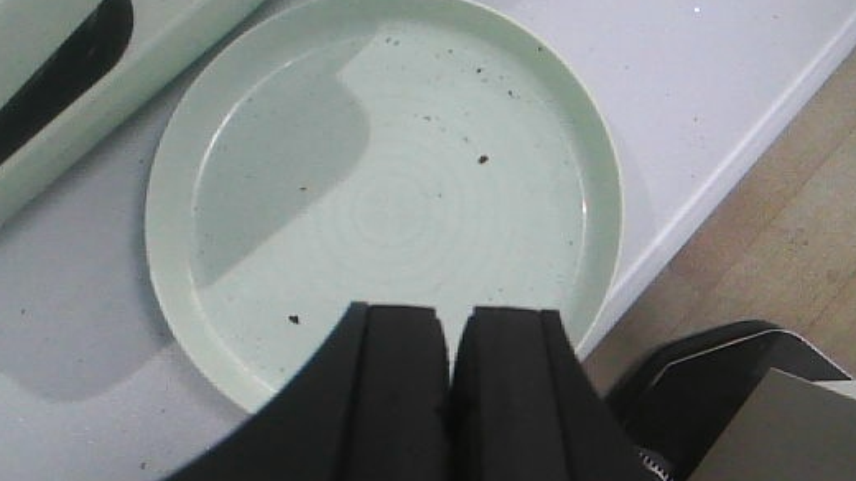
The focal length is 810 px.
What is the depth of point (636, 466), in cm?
8.2
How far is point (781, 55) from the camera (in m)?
0.354
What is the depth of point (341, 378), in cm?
9.2
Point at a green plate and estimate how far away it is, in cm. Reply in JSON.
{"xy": [386, 145], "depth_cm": 33.5}
